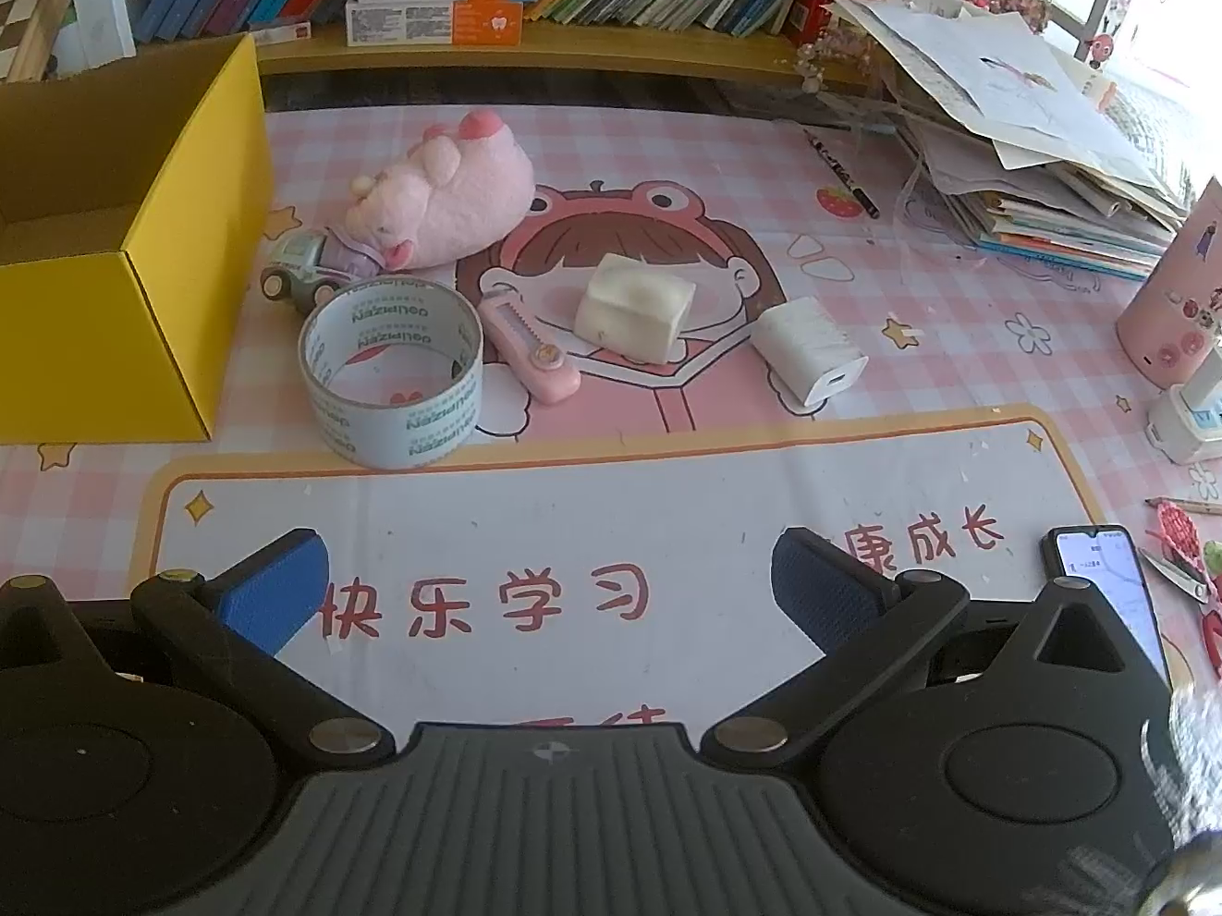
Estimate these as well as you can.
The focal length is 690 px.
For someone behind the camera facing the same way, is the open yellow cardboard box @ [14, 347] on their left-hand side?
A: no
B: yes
B
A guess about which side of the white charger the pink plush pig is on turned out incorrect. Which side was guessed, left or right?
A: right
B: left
A
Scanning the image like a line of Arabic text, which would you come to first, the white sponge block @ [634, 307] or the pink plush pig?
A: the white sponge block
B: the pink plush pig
A
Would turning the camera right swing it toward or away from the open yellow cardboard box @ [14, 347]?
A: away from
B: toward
A
